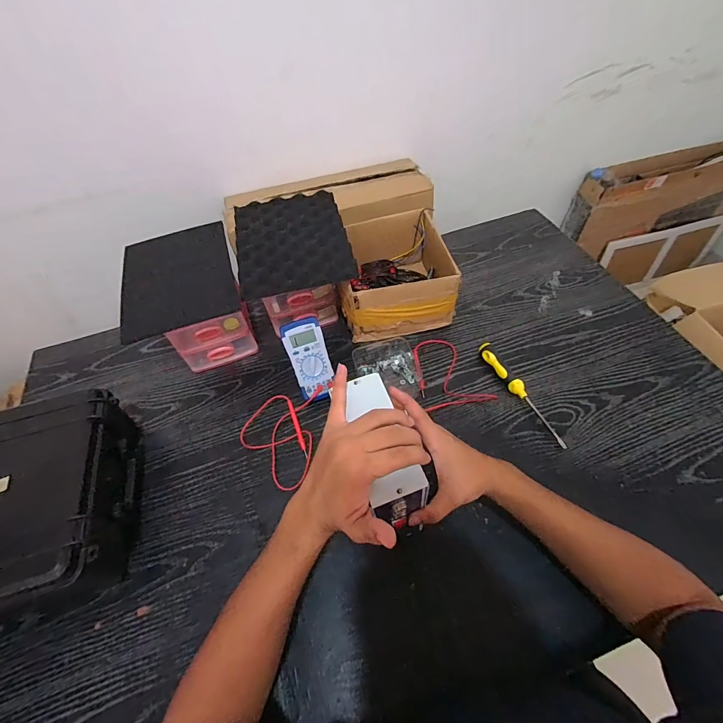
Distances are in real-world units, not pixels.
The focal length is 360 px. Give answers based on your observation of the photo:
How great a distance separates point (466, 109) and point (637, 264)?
3.364ft

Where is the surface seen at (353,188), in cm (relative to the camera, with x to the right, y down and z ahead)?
(-2.1, -49.1, 102.5)

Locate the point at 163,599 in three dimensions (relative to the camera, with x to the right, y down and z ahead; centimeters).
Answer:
(-26.7, 32.2, 49.0)

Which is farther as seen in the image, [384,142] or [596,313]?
[384,142]

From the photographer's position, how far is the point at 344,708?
0.41 metres

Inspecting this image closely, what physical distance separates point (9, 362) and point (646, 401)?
6.412ft

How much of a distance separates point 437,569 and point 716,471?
44.6 centimetres

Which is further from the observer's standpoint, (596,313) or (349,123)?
(349,123)

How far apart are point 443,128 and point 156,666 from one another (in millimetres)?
1561

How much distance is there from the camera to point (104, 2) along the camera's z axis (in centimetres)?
101.7

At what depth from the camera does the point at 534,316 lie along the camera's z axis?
2.396 ft

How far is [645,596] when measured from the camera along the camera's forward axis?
0.39 metres

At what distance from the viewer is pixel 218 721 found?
316 mm

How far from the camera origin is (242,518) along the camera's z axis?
545mm

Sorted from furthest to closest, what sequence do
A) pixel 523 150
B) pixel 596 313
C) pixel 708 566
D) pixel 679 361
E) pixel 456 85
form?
pixel 523 150
pixel 456 85
pixel 596 313
pixel 679 361
pixel 708 566

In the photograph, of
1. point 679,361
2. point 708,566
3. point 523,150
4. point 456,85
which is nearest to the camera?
point 708,566

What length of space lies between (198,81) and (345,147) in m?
0.52

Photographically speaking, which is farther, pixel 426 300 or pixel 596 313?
pixel 596 313

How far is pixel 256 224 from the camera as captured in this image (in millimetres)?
669

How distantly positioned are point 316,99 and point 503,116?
64.2 centimetres

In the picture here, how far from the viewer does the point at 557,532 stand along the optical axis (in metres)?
0.42

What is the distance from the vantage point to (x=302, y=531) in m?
0.35

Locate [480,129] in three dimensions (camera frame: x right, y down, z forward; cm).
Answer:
(41.8, -81.4, 126.8)
